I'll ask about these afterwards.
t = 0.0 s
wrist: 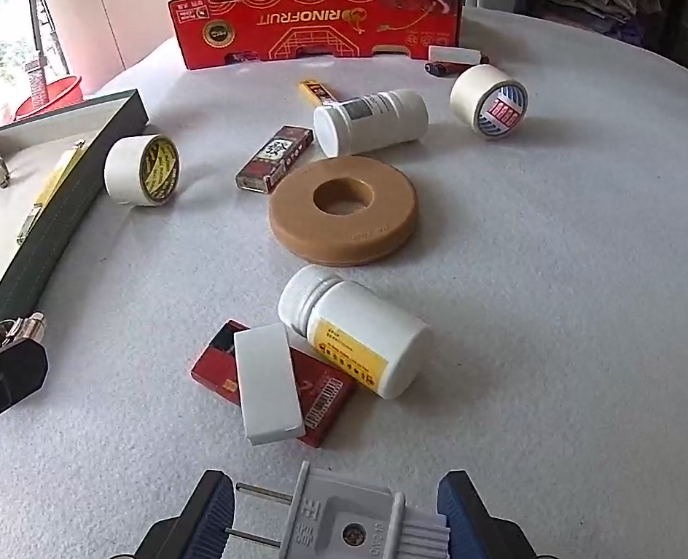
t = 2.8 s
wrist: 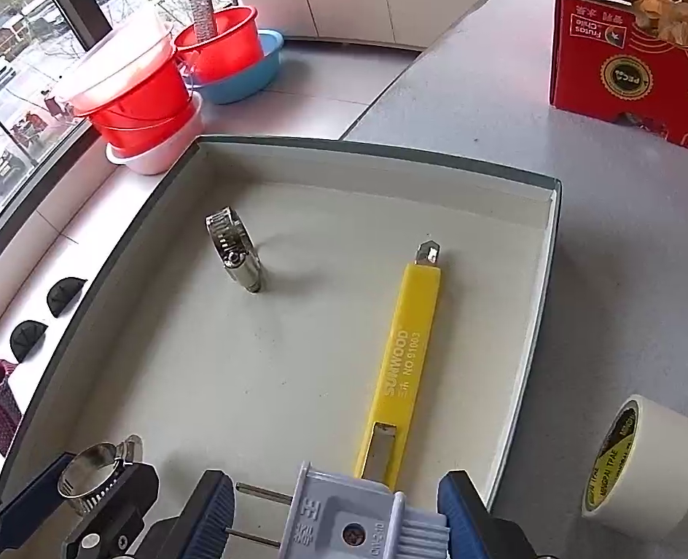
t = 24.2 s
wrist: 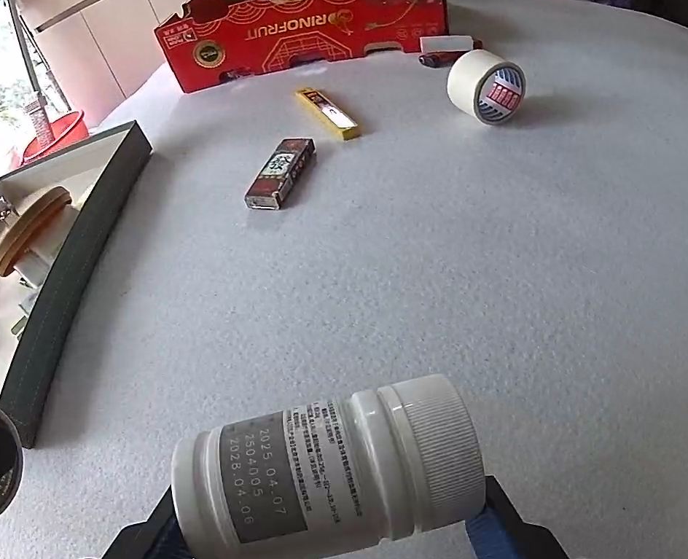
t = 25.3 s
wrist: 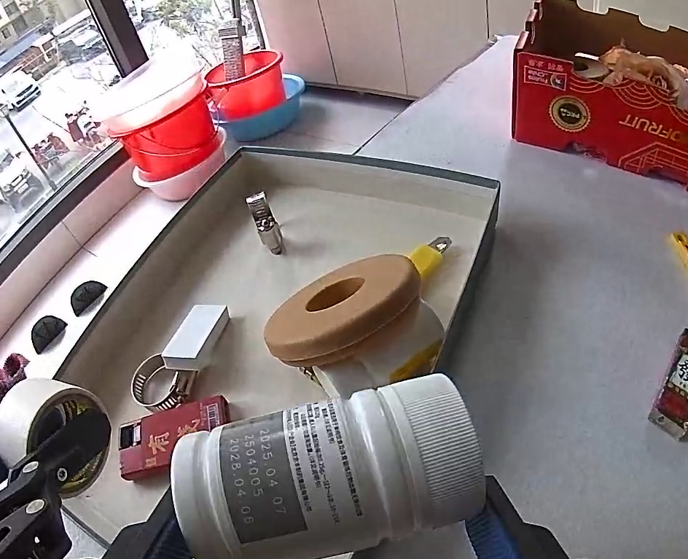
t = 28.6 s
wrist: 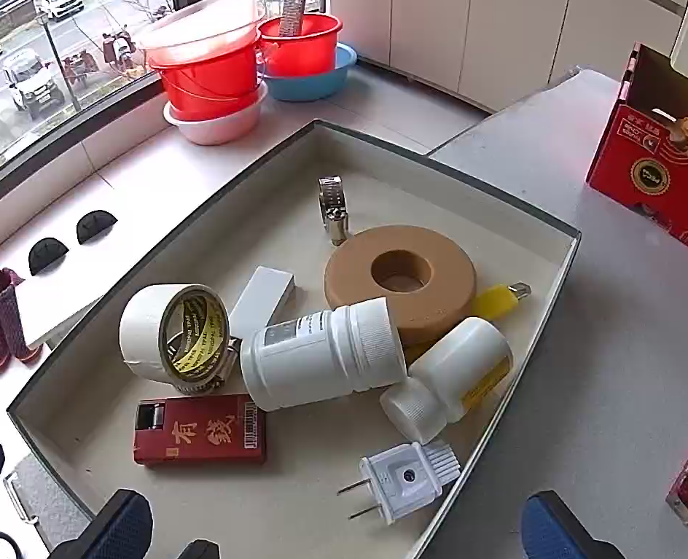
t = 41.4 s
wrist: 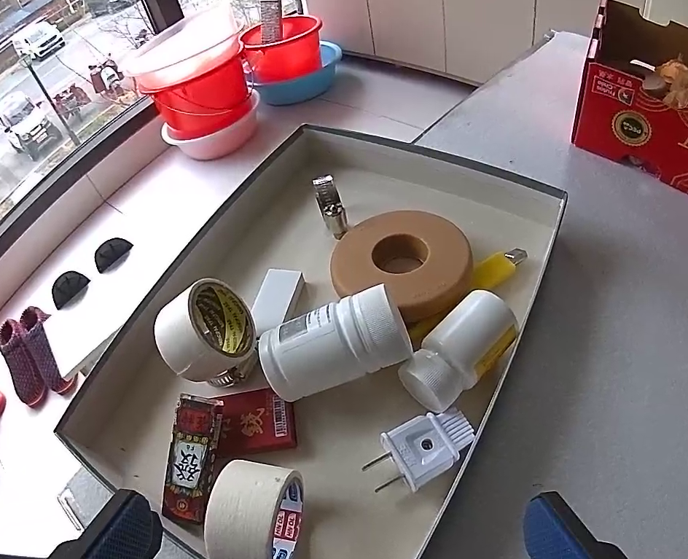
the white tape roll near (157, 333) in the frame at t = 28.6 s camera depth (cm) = 17.8
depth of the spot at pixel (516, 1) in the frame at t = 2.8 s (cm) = 38.3
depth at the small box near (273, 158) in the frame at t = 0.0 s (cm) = 29.3
